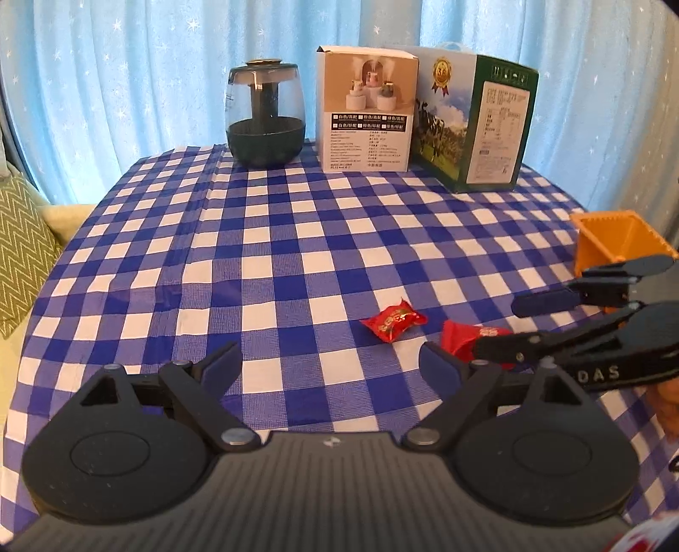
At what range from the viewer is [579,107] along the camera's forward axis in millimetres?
563

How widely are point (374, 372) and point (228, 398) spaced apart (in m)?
0.10

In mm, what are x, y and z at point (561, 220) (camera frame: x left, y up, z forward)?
(-349, 74, 383)

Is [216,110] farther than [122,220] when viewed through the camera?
Yes

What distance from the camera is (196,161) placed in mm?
496

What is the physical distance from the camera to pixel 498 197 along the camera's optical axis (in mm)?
420

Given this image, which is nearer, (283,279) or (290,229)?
(283,279)

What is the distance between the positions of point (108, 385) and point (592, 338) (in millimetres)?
202

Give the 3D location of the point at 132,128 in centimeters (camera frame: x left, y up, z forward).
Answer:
(55.6, 39.2, 69.9)

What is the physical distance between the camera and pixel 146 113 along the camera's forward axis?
0.68 metres

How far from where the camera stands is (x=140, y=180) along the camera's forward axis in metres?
0.45

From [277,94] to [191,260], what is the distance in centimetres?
29.7

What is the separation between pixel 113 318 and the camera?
0.23m

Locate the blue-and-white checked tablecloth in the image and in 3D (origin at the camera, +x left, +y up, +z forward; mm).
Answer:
[271, 263], at (55, 5, 293)

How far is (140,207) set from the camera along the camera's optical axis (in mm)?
377

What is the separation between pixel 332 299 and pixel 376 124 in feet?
0.93

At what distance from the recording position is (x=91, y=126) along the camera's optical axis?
0.70m

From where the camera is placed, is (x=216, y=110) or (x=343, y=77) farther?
(x=216, y=110)
